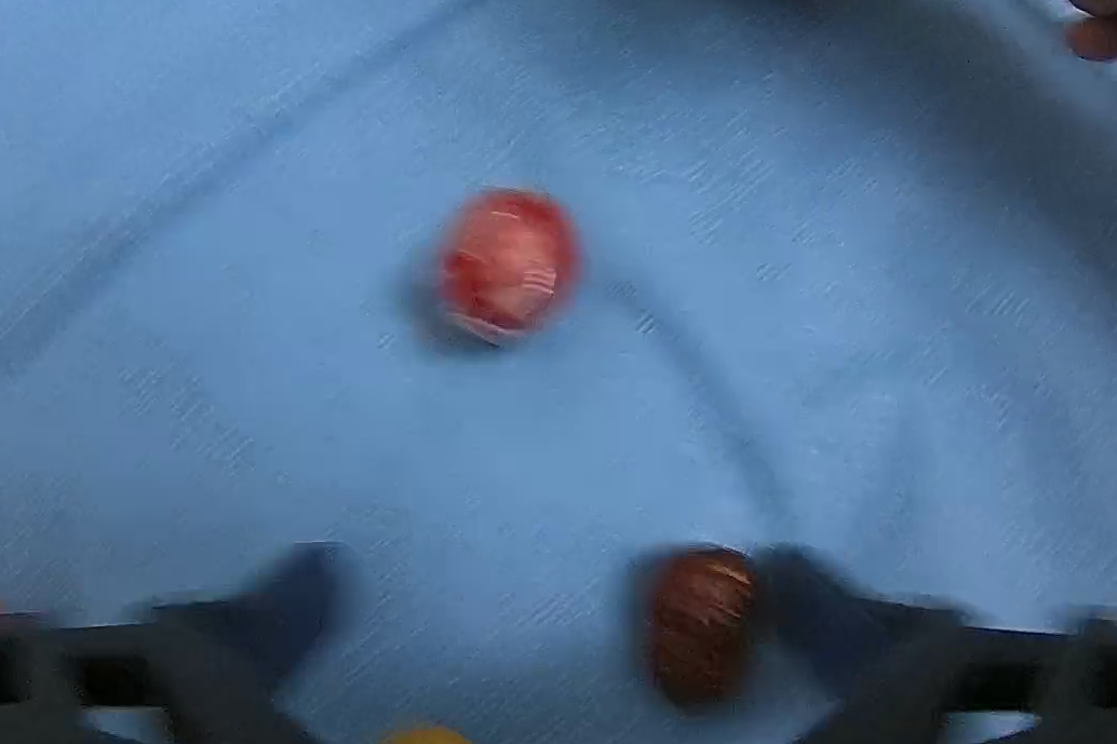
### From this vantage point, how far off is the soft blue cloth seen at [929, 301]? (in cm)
about 16.0 cm

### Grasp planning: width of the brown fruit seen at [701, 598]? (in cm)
about 1.8 cm

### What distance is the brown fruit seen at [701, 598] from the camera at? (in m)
about 0.136 m

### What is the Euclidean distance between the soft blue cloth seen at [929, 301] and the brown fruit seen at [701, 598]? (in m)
about 0.081 m

